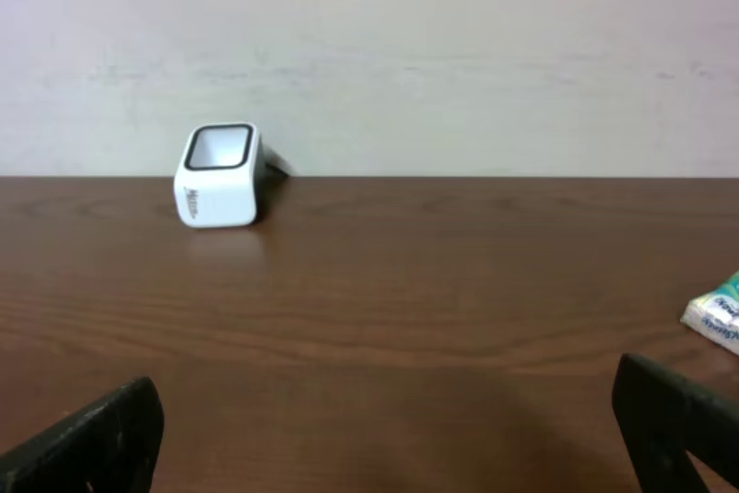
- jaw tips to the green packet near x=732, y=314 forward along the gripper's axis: 7.7 inches
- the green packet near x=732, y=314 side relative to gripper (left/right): right
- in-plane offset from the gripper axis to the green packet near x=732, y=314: 10.1 inches right, then 4.1 inches down
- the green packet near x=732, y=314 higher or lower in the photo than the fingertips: higher
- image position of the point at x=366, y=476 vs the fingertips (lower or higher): lower
